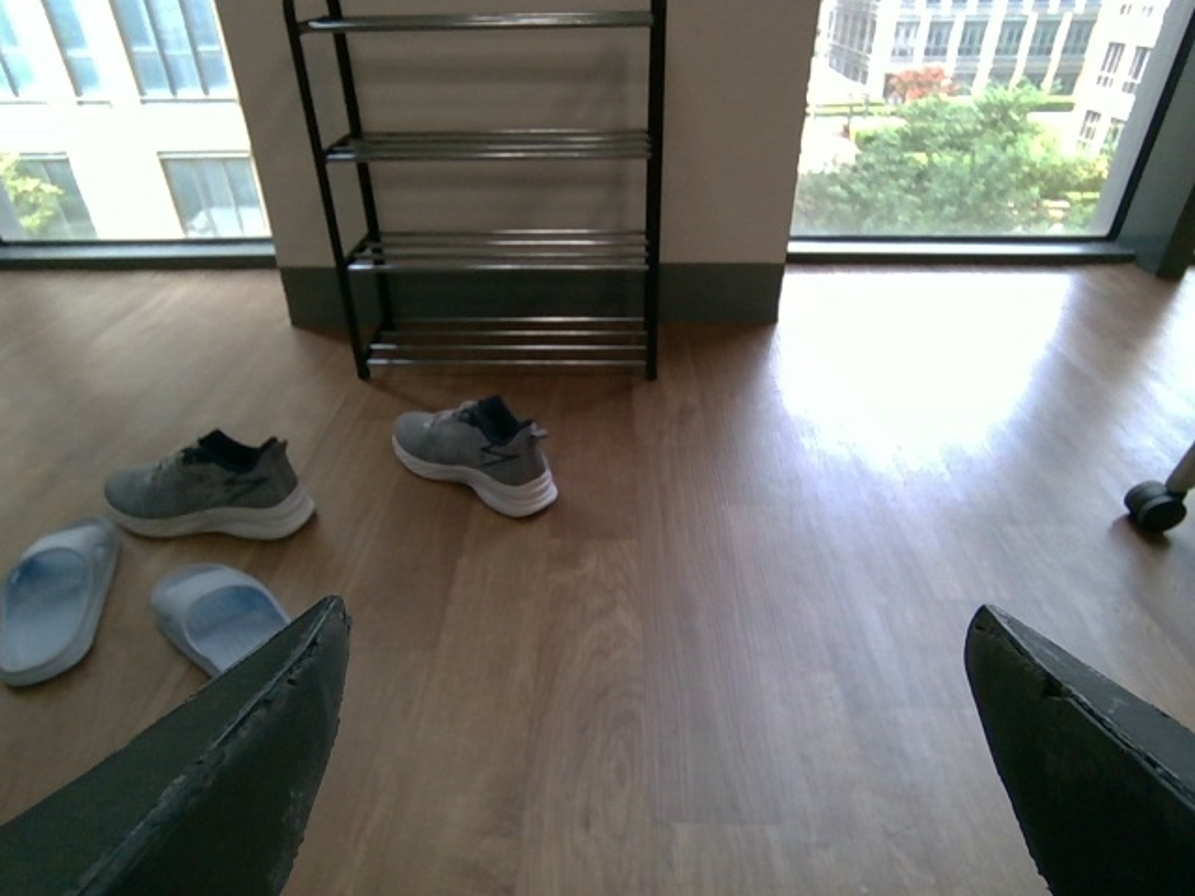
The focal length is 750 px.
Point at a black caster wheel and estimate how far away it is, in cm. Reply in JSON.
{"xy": [1154, 508], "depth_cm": 88.6}
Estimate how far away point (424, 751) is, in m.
0.66
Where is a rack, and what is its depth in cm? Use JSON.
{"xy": [579, 340], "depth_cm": 136.0}
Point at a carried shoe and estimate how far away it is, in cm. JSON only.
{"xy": [478, 447], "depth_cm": 93.7}
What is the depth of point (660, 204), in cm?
115.8
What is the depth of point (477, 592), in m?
0.82
